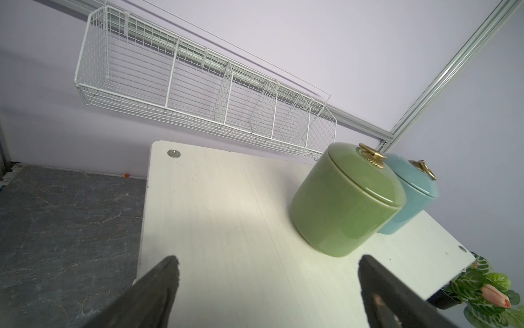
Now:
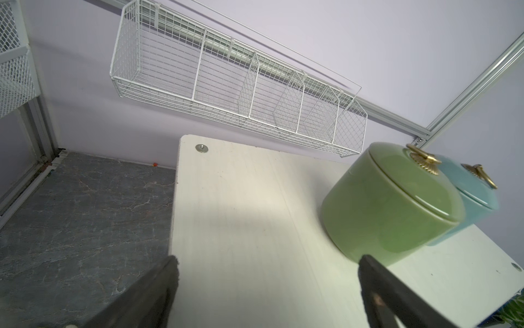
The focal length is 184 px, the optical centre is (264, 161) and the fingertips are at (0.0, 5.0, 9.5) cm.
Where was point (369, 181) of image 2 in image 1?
[328, 178]
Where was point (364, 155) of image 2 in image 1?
[324, 154]
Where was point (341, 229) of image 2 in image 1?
[309, 223]
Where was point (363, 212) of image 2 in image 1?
[325, 206]
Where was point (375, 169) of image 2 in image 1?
[333, 167]
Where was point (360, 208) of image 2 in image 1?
[323, 202]
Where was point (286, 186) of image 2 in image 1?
[258, 187]
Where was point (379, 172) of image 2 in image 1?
[336, 169]
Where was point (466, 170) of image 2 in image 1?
[412, 165]
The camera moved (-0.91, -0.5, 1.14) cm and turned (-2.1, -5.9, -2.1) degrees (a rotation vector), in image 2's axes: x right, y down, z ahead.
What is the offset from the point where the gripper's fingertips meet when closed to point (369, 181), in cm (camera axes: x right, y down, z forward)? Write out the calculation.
In image 1: (328, 178)
Lens distortion: small
Without the rotation = (328, 178) rotated by (2.1, 5.9, 2.1) degrees = (349, 175)
Shift in x = 349 - 369 = -20 px
Pixels from centre = 349 - 264 = 85 px
Depth = (focal length * move right - pixels from centre * move ahead) / shift = (184 * (-0.91) - 85 * 1.14) / (-20) = (-167.44 - 96.9) / (-20) = -264.34 / (-20) = 13.2 cm
Right of the camera = (x - centre x) * depth / focal length = (369 - 264) * 13.2 / 184 = 7.5 cm
Down from the camera = (y - centre y) * depth / focal length = (181 - 161) * 13.2 / 184 = 1.4 cm
Offset = (right, down, depth) - fingertips = (7.5, 1.4, 13.2) - (0.0, 5.0, 9.5) = (7.5, -3.6, 3.7) cm
Between the fingers? no
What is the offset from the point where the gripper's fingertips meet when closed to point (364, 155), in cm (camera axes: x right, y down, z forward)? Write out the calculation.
In image 1: (324, 154)
Lens distortion: small
Without the rotation = (324, 154) rotated by (2.1, 5.9, 2.1) degrees = (346, 149)
Shift in x = 346 - 364 = -18 px
Pixels from centre = 346 - 264 = 82 px
Depth = (focal length * move right - pixels from centre * move ahead) / shift = (184 * (-0.91) - 82 * 1.14) / (-18) = (-167.44 - 93.48) / (-18) = -260.92 / (-18) = 14.5 cm
Right of the camera = (x - centre x) * depth / focal length = (364 - 264) * 14.5 / 184 = 7.9 cm
Down from the camera = (y - centre y) * depth / focal length = (155 - 161) * 14.5 / 184 = -0.5 cm
Offset = (right, down, depth) - fingertips = (7.9, -0.5, 14.5) - (0.0, 5.0, 9.5) = (7.9, -5.5, 5.0) cm
Between the fingers? no
